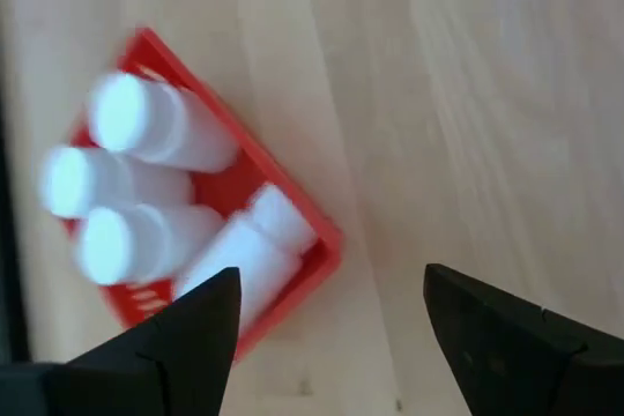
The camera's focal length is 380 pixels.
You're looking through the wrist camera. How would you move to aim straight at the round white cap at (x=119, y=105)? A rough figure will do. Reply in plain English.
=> Just 87 millimeters to the left and 44 millimeters up.
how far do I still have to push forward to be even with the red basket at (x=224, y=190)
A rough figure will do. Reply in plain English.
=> 116 millimeters from the fingertips.
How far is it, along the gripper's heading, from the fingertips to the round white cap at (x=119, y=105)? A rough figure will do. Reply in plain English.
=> Close to 70 millimeters.
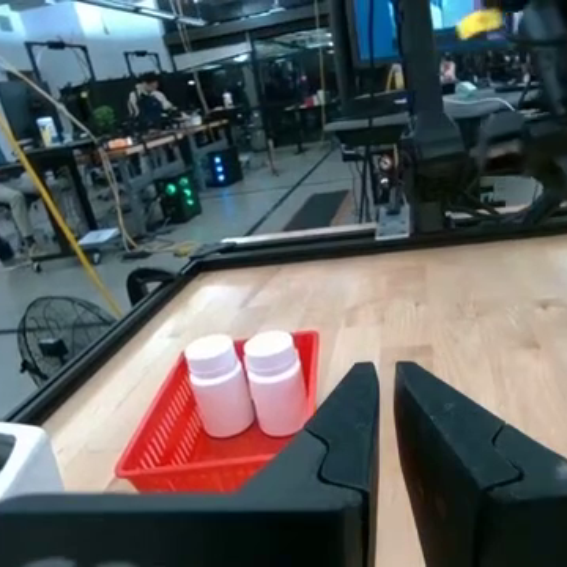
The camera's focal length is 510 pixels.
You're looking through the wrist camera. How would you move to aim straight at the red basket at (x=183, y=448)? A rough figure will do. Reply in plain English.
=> Just 118 millimeters to the left and 174 millimeters down.
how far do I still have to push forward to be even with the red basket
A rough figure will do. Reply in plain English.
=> 205 millimeters from the fingertips.
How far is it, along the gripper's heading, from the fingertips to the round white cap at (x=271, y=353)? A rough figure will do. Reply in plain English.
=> Close to 224 millimeters.
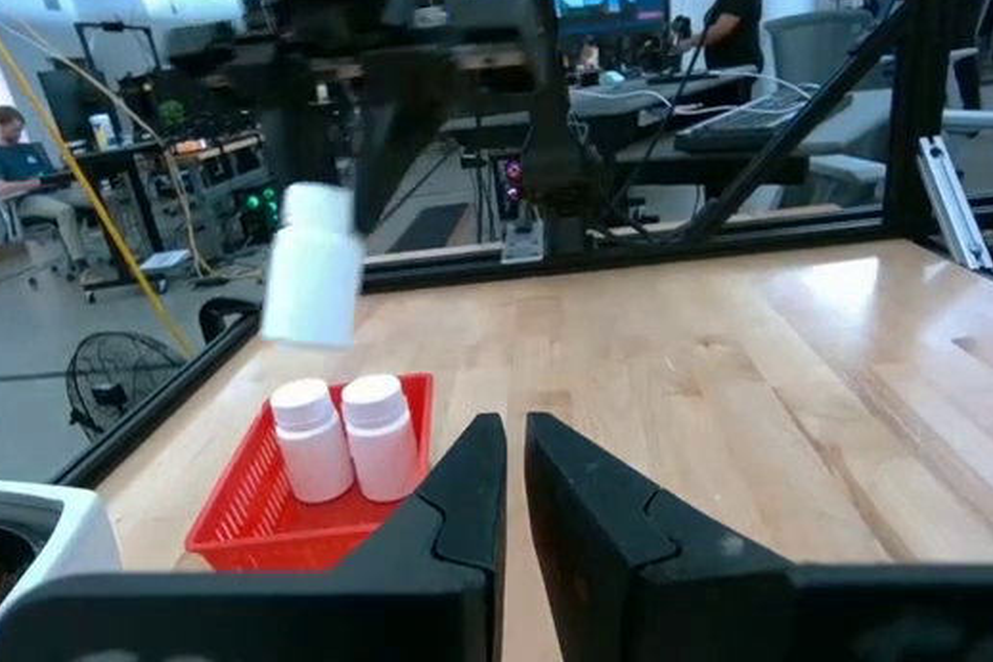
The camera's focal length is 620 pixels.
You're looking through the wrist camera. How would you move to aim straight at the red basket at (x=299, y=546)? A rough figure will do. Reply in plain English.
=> Just 79 millimeters to the left and 132 millimeters down.
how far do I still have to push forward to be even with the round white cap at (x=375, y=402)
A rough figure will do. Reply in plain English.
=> 224 millimeters from the fingertips.
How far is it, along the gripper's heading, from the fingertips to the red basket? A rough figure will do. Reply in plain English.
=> Close to 130 millimeters.
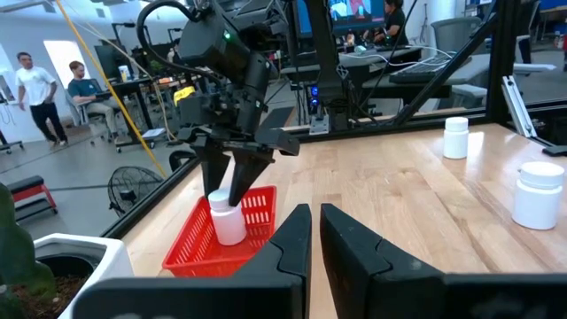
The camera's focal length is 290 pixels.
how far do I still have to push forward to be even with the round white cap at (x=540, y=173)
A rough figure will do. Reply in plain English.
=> 189 millimeters from the fingertips.
